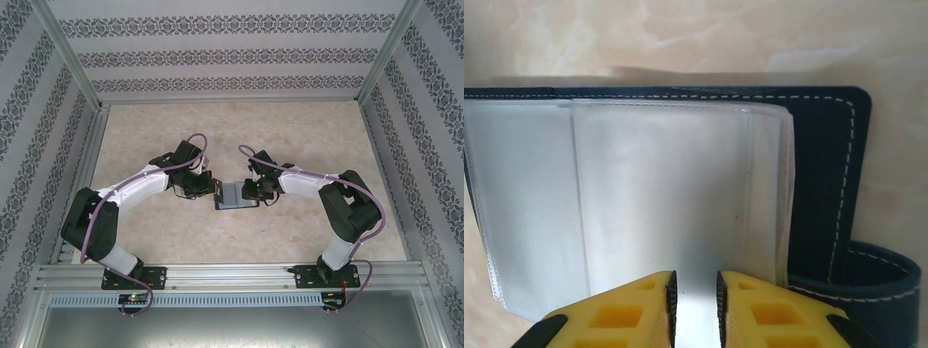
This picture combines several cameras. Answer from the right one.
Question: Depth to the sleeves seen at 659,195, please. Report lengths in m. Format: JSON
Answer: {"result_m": 0.086}

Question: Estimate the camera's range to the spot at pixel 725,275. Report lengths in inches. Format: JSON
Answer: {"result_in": 3.3}

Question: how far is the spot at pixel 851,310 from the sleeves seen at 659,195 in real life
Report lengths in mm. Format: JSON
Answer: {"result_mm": 57}

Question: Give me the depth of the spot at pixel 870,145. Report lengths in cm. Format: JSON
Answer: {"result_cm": 7.2}

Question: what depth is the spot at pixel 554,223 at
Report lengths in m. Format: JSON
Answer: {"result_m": 0.106}

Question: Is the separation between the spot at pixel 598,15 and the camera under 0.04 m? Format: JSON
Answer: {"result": false}

